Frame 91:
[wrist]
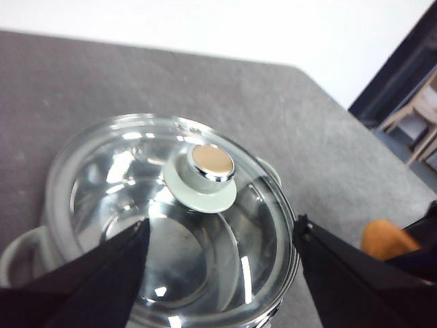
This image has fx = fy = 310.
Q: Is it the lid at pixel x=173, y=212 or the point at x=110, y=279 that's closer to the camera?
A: the point at x=110, y=279
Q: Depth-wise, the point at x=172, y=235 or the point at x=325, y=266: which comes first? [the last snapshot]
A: the point at x=325, y=266
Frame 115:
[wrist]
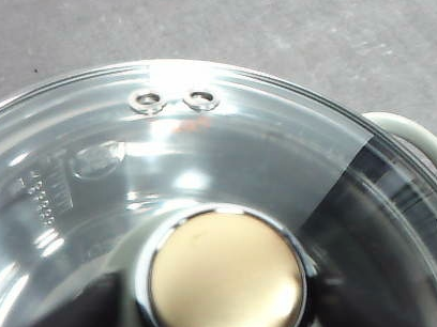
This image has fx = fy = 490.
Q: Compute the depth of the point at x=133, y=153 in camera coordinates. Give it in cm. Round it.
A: 22 centimetres
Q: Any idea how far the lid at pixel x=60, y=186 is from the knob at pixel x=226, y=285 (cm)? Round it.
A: 12 centimetres
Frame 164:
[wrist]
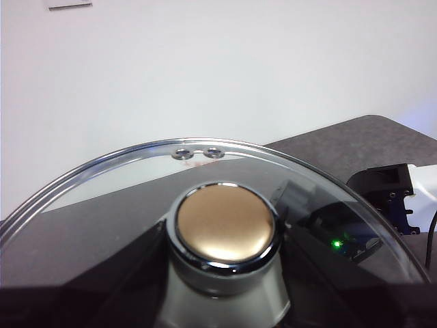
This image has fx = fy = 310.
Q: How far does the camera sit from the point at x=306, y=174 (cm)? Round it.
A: 22 centimetres
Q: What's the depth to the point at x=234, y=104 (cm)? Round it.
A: 92 centimetres
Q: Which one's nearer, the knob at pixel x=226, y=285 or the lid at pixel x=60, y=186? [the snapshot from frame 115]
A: the knob
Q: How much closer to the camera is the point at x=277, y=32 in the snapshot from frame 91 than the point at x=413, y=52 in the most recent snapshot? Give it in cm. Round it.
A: 15 centimetres
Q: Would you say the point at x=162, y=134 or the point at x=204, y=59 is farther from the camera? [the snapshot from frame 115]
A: the point at x=204, y=59
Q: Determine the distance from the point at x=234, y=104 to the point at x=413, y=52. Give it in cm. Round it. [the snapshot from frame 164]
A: 71 centimetres
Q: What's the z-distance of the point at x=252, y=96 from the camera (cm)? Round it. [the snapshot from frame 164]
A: 93 centimetres
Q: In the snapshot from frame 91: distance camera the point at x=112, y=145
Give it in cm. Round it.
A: 33 centimetres
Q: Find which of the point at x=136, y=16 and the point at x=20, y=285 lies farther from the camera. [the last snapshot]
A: the point at x=136, y=16
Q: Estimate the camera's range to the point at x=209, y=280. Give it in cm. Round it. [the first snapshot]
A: 38 centimetres
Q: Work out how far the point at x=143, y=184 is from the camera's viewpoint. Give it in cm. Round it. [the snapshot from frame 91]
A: 39 centimetres
